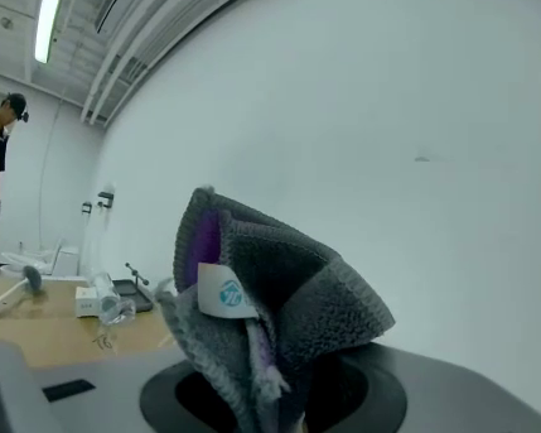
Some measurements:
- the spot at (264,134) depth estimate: 47.0 centimetres
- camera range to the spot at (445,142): 25.1 centimetres
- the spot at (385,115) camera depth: 32.3 centimetres
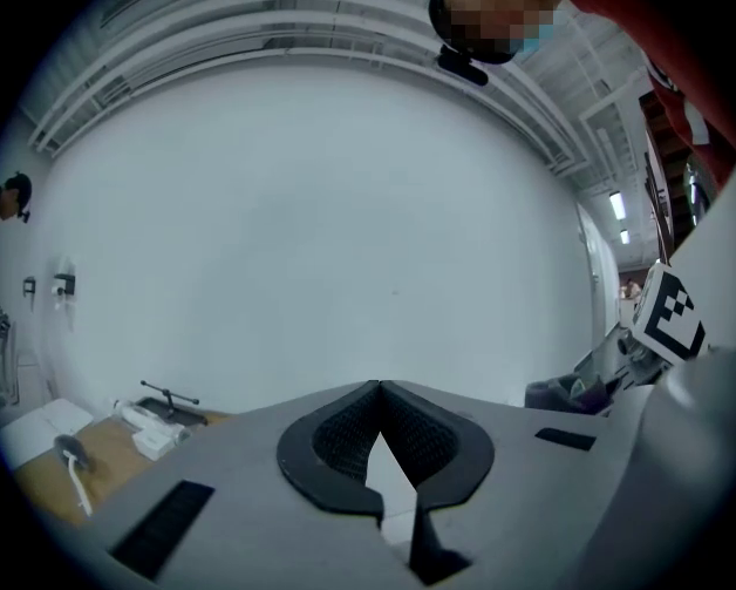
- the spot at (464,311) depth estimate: 67.1 centimetres
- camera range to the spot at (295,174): 55.1 centimetres
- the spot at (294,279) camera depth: 52.0 centimetres
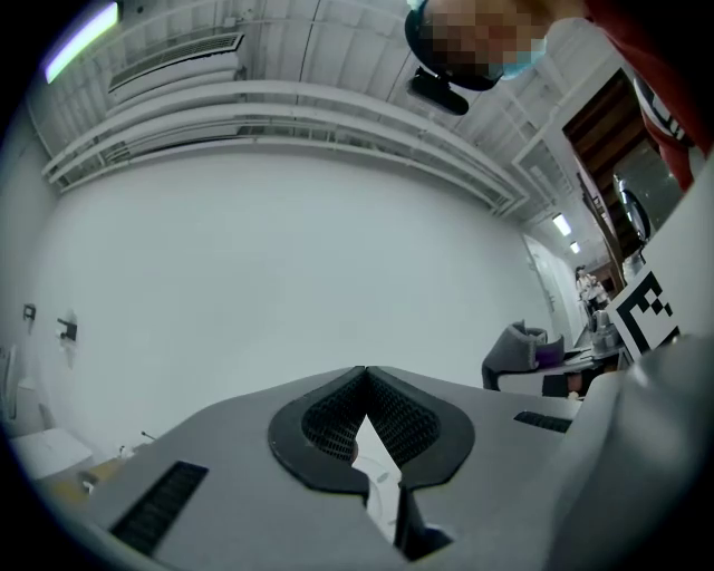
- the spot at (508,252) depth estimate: 153.9 centimetres
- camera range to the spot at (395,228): 106.9 centimetres
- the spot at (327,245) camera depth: 86.1 centimetres
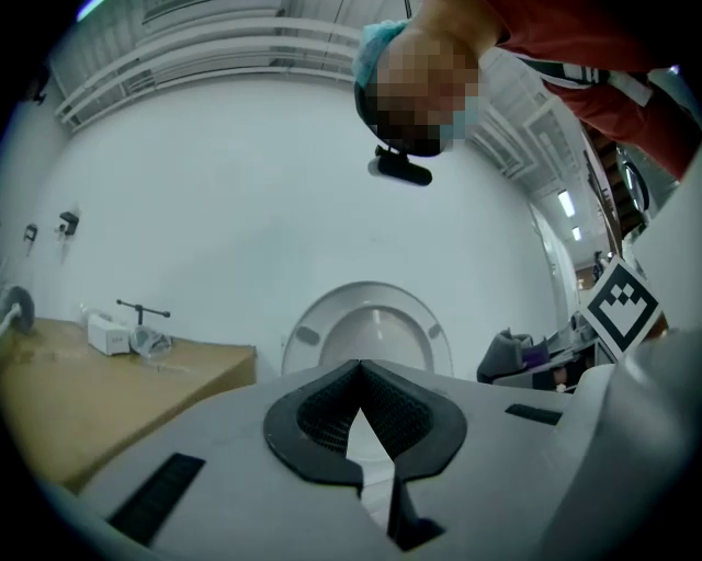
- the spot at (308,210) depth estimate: 56.8 centimetres
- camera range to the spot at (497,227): 104.1 centimetres
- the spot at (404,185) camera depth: 77.2 centimetres
